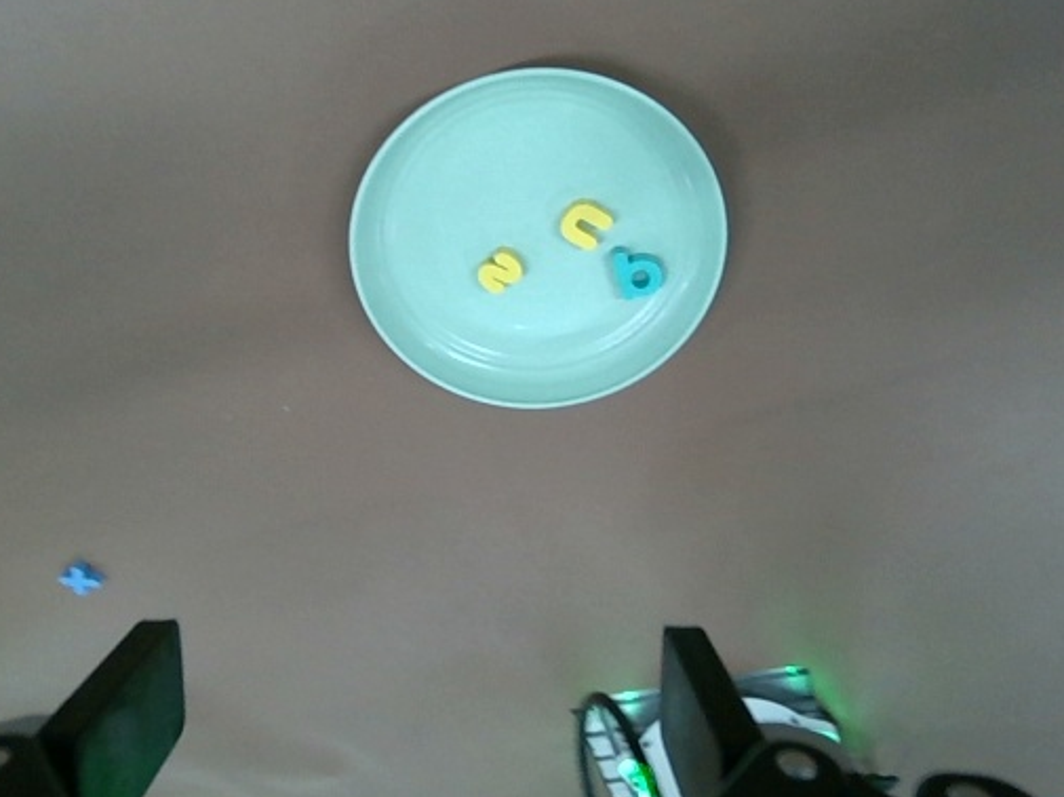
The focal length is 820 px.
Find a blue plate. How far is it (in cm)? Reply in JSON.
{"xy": [481, 173], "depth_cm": 42.8}
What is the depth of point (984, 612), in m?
0.607
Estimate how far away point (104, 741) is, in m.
0.118
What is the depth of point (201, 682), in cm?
68.3
